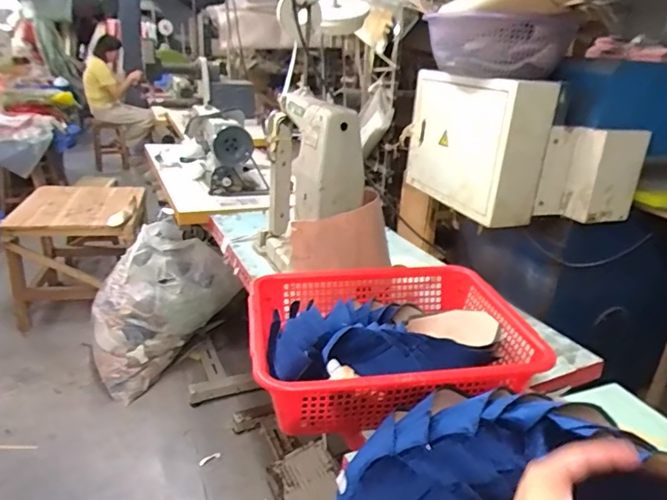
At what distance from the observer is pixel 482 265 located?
1685 millimetres

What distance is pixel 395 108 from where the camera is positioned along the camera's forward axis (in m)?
2.502

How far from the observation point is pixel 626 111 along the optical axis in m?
1.333

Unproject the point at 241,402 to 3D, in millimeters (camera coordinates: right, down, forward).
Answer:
(-327, 540, 1725)

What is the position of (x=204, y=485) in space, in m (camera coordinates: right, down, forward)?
(-0.374, 0.682, 1.411)

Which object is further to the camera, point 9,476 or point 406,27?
point 406,27

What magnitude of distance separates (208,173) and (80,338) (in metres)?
0.933

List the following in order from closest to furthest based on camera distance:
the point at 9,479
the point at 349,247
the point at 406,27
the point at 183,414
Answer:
1. the point at 349,247
2. the point at 9,479
3. the point at 183,414
4. the point at 406,27

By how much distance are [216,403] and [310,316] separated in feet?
3.521

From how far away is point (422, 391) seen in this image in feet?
2.156

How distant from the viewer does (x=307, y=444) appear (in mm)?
1474

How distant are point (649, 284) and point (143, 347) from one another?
1.659 m

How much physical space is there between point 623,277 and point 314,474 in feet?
3.531

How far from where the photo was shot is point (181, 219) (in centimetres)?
141.0

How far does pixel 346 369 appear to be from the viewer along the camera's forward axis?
63.8 cm

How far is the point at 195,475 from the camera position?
4.725 feet

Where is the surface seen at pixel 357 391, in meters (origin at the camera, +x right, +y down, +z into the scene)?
(0.031, 0.180, 0.621)

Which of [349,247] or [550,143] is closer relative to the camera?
[349,247]

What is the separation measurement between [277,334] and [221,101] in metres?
2.059

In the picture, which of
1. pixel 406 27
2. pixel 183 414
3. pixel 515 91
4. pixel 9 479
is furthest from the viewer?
pixel 406 27

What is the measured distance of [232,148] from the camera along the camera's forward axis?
1531mm

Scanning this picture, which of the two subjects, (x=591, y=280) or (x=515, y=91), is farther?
(x=591, y=280)

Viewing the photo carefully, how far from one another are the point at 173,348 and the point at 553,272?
1333mm
